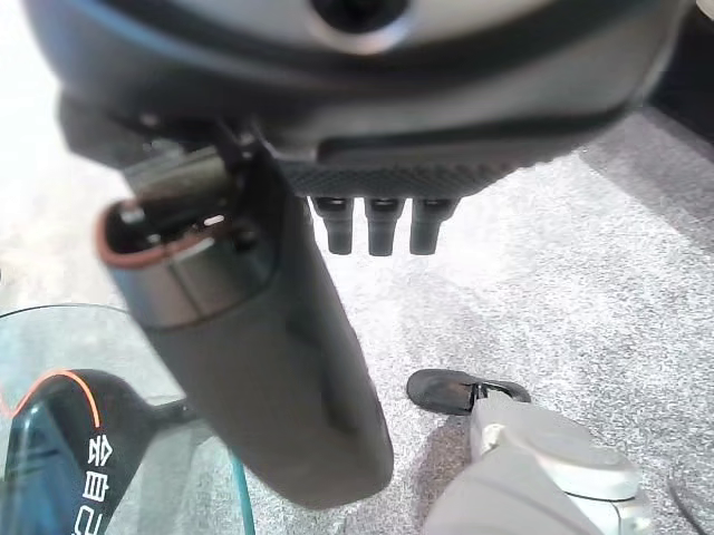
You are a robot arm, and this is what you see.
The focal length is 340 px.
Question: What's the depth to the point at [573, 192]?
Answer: 567 mm

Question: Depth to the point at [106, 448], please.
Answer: 308 mm

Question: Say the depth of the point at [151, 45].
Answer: 45 mm

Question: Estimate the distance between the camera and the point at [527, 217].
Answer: 576 mm

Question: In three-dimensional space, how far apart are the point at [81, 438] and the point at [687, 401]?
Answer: 751 mm

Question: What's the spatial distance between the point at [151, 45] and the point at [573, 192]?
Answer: 663 mm

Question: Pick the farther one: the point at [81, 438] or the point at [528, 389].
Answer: The point at [528, 389]

